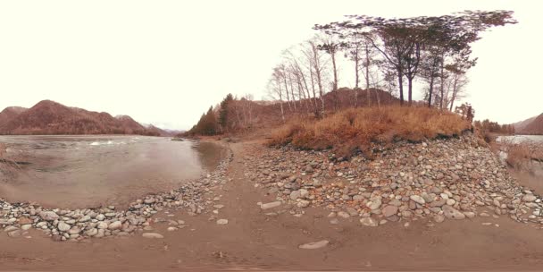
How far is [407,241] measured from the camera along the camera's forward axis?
615 centimetres

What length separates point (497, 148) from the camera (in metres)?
14.0

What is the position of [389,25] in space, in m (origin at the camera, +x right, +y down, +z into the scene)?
(7.10, -6.62, 15.09)

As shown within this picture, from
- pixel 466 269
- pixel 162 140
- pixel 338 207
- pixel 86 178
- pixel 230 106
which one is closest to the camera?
pixel 466 269

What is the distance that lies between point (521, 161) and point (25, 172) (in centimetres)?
2210

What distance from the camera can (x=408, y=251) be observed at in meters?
5.68

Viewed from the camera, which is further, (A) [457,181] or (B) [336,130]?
(B) [336,130]

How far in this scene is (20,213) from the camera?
23.3 feet

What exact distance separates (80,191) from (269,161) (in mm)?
7728

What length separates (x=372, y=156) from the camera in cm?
1020

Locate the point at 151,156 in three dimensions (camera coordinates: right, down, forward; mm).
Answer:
(-7952, 1330, 16656)

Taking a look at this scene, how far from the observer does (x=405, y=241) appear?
6.16 m

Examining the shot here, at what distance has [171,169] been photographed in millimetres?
13055

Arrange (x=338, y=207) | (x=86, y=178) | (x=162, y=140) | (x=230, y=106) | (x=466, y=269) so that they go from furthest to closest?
(x=230, y=106), (x=162, y=140), (x=86, y=178), (x=338, y=207), (x=466, y=269)

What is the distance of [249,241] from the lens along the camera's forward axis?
6.32m

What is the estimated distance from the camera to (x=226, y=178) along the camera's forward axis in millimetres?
11289

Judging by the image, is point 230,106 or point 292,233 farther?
point 230,106

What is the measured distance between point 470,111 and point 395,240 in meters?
12.7

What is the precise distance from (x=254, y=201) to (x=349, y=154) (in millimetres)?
4591

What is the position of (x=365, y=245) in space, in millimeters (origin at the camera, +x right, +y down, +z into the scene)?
(2270, 2636, 6062)

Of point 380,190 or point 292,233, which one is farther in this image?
point 380,190

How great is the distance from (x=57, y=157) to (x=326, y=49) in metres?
21.0

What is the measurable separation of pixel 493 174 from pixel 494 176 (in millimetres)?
183
